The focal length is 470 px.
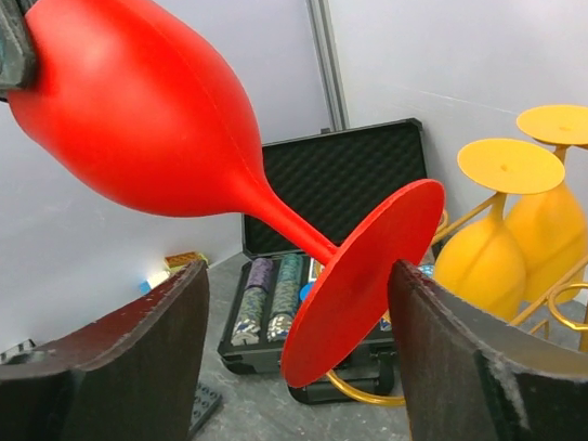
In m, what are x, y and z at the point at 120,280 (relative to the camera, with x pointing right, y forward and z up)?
(-0.333, 0.906, -0.114)

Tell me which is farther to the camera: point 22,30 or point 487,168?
point 487,168

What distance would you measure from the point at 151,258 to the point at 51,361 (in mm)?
886

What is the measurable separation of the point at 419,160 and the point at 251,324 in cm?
39.0

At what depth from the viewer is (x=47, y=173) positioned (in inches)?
30.06

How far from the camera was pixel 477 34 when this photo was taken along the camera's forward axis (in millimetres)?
637

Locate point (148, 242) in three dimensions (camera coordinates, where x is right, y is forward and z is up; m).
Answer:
(-0.278, 0.906, -0.041)

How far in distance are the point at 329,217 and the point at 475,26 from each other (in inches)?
14.48

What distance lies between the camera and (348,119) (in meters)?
1.000

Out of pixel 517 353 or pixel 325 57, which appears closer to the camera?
pixel 517 353

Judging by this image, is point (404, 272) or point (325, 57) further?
point (325, 57)

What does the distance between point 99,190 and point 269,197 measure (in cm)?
7.2

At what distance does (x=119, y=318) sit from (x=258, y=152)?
92mm

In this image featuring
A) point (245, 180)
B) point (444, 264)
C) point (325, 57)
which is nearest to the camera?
point (245, 180)

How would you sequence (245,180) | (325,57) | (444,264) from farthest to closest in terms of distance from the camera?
(325,57) > (444,264) > (245,180)

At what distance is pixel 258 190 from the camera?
0.163m

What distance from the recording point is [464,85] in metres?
0.696

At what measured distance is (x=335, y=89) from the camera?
966 mm

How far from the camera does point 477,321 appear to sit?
93mm

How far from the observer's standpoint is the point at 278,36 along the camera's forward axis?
877 mm

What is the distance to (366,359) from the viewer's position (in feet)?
1.992

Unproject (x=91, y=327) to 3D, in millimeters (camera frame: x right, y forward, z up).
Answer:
(-40, 93, -21)

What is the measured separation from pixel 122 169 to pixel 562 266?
0.393 meters
